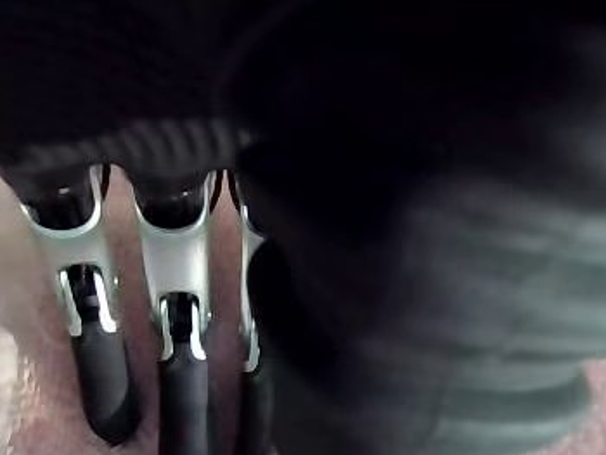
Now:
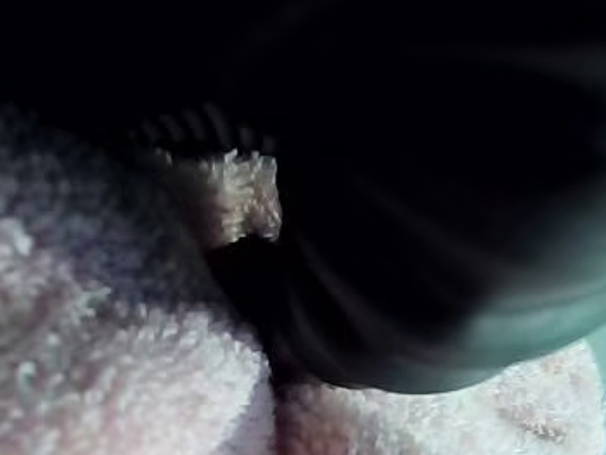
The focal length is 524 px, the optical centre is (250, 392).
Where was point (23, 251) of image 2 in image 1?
out of view
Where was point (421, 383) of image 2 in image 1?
moved
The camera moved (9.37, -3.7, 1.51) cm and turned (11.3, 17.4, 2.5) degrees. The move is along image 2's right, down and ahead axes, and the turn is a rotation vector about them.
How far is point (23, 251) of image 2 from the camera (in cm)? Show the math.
In image 1: out of view, so can't triangulate
Depth by eye ≈ 7.3 cm
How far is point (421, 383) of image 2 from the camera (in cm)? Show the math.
In image 1: it moved, so can't triangulate
Depth by eye ≈ 7.2 cm
